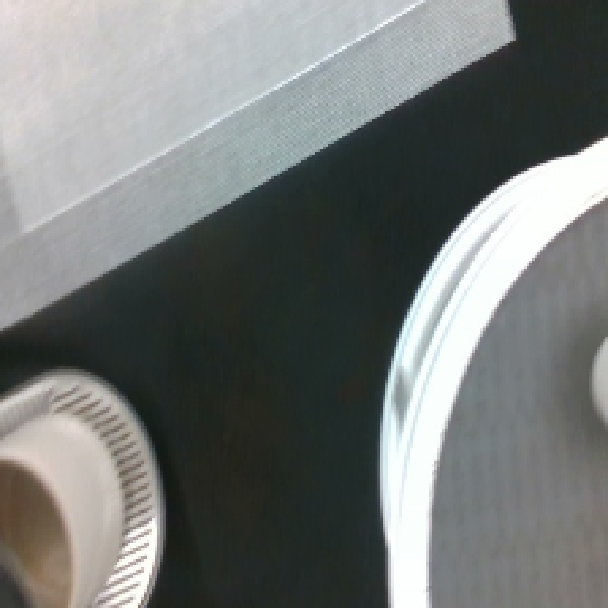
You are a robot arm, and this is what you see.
Depth estimate for the spot at 462,183, please. In millimeters, please. Reply in plain English.
Answer: Depth: 516 mm.
Find the depth of the spot at 489,278. In millimeters, please. Reply in plain English.
Answer: The camera is 342 mm from the spot at 489,278.
Tell me how far into the scene the spot at 245,427 sits, measured from the camera. In millimeters, please. Reply in plain English.
Answer: 528 mm or so.
